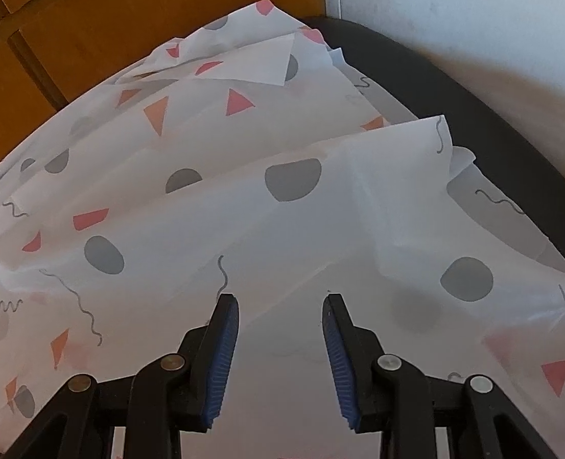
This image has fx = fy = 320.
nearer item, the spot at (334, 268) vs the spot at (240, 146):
the spot at (334, 268)
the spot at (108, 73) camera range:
30.0cm
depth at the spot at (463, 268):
14.8cm
